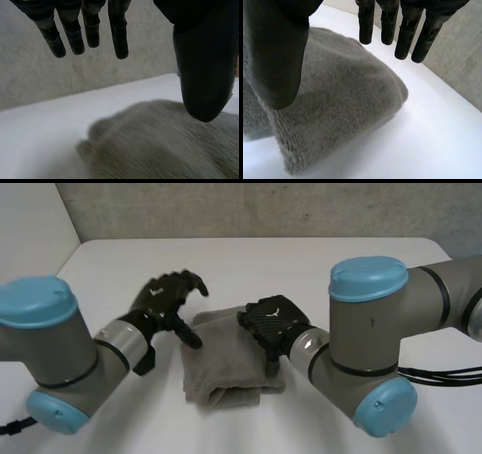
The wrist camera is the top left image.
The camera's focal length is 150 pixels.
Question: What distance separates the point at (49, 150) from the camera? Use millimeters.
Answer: 302mm.

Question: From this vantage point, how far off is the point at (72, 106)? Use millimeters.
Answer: 512mm.

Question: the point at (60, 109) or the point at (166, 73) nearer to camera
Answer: The point at (60, 109).

